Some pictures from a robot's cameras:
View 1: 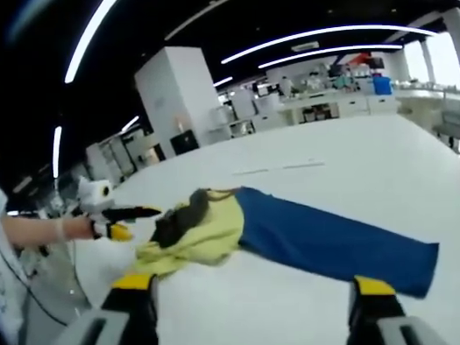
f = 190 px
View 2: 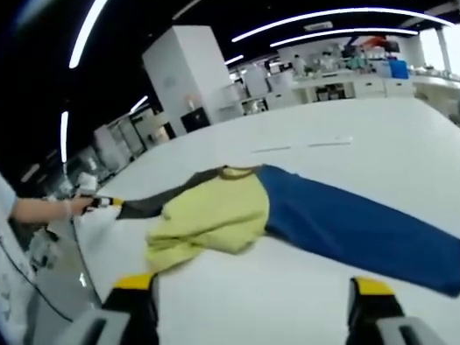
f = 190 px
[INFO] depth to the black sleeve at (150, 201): 57.2 cm
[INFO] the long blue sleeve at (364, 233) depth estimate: 18.0 cm
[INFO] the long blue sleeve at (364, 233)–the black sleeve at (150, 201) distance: 58.9 cm
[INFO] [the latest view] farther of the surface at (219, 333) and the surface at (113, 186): the surface at (113, 186)
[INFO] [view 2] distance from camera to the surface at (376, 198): 21.4 cm
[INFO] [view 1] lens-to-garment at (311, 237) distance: 24.6 cm
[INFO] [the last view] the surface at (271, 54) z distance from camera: 500.0 cm
